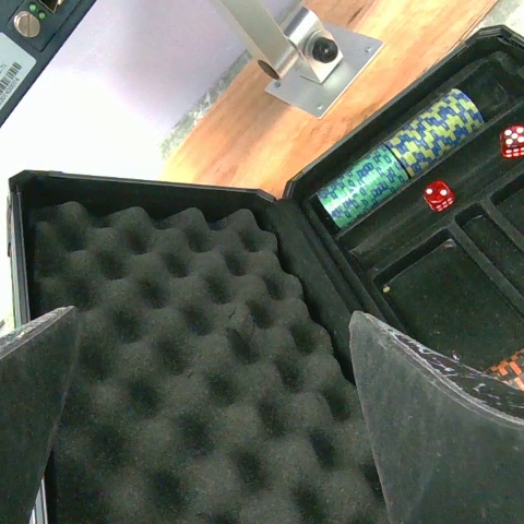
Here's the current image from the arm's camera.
the red die at (x=514, y=135) less than 100 millimeters from the end effector fingertips
(yes/no)
Answer:
no
